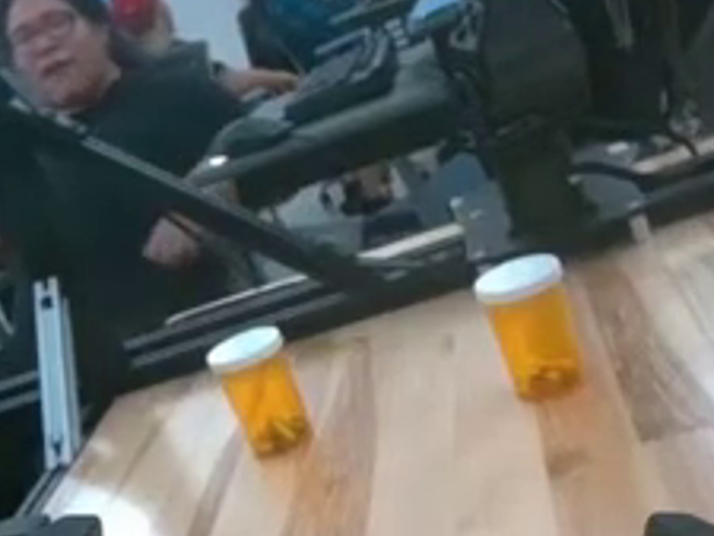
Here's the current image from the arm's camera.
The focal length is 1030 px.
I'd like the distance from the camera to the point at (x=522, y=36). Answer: 68.5 centimeters
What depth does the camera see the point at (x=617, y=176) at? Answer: 74.6 centimeters
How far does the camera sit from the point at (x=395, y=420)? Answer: 58.4 centimeters
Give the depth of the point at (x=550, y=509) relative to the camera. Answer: 44.7 centimeters
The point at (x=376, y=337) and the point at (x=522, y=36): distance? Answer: 21.7 centimeters
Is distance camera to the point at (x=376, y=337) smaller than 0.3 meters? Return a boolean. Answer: false
